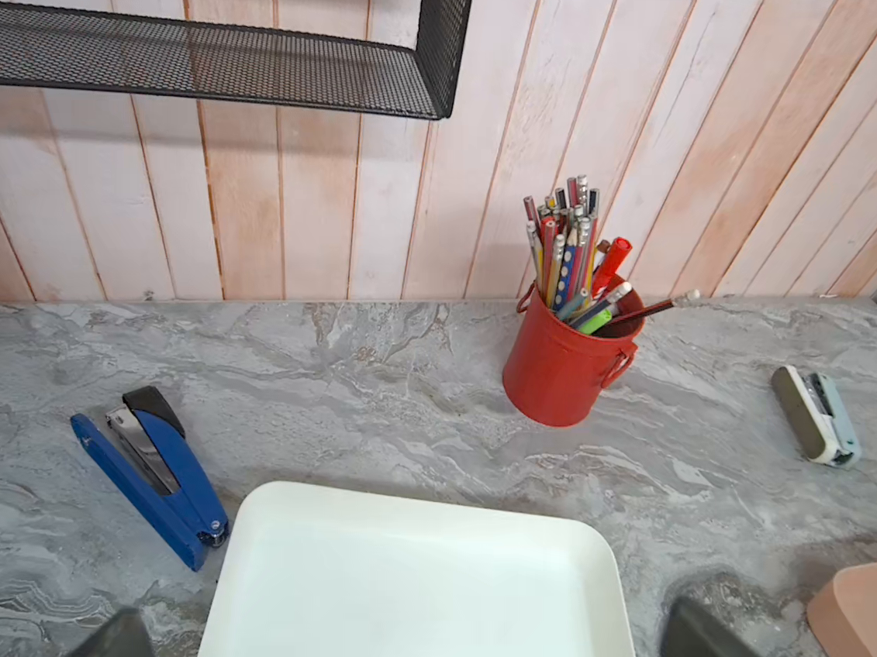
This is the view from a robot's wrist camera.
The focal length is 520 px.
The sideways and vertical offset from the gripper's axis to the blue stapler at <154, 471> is 18.5 cm left and 17.4 cm down.
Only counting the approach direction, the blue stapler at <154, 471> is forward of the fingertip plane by 23.7 cm.
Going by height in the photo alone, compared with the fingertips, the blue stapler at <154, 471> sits higher.
